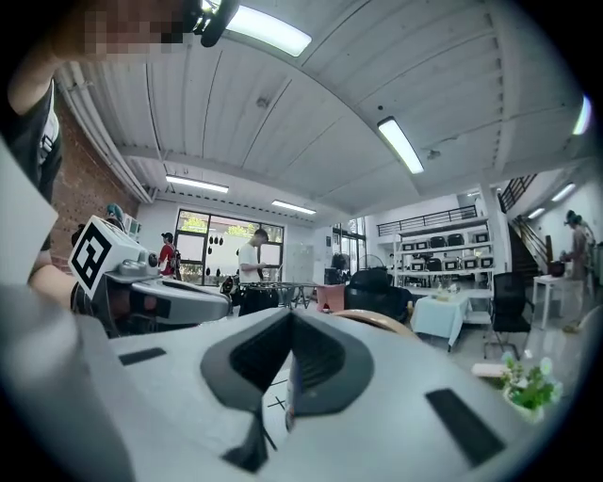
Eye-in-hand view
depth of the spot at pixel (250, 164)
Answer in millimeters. 2298 mm
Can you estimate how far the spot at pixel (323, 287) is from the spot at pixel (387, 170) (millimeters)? 2484 mm
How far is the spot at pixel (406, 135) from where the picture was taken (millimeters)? 1387 mm
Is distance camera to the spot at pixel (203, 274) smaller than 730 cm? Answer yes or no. Yes
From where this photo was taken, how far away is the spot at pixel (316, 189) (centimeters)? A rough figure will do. 308 cm
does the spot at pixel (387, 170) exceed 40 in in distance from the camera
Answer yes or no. Yes
